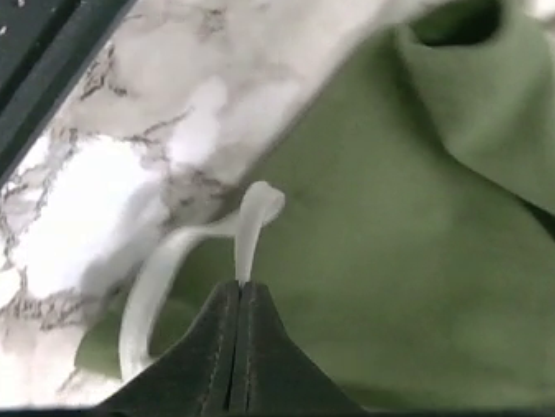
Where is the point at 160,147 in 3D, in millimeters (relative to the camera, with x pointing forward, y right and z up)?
(190, -34, 18)

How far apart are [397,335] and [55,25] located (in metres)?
0.135

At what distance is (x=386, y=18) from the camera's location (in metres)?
0.187

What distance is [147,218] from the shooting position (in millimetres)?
199

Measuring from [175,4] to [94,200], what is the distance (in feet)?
0.204

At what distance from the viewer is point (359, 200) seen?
0.653ft

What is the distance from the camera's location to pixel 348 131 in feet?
0.628

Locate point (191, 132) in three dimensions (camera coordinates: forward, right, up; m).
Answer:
(0.190, -0.025, 0.022)

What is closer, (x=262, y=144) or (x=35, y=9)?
(x=35, y=9)

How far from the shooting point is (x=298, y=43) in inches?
7.28

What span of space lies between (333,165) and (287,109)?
0.022 metres

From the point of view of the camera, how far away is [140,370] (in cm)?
19.5

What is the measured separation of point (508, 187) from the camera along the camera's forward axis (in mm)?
181

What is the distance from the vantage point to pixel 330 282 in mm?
205

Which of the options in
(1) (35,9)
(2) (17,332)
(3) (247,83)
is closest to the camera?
(1) (35,9)

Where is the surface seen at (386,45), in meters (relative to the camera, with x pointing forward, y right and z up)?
(0.183, 0.031, 0.046)

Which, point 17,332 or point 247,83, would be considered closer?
point 247,83

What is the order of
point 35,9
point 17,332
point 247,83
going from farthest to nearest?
point 17,332
point 247,83
point 35,9

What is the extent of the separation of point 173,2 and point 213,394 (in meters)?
0.121

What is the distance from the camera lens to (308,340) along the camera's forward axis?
0.203 metres

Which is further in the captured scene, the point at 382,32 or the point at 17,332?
the point at 17,332

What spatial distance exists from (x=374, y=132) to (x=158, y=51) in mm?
66

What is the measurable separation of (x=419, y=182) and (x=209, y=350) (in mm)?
114
